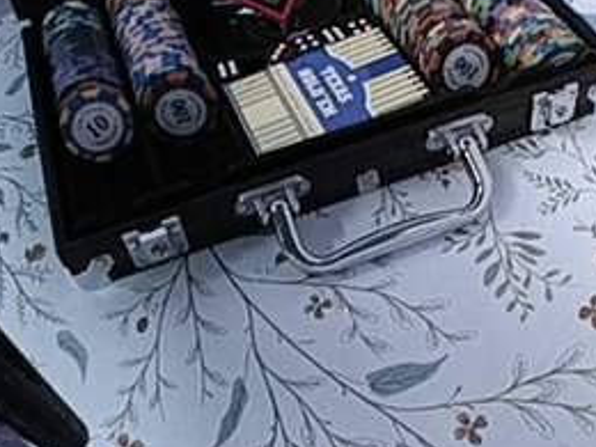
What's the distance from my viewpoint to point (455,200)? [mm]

372mm

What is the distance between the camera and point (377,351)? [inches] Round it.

13in

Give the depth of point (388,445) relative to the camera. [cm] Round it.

30cm

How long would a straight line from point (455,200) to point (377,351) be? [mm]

90mm

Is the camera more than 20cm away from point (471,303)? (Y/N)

Y

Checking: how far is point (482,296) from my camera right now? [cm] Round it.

33cm

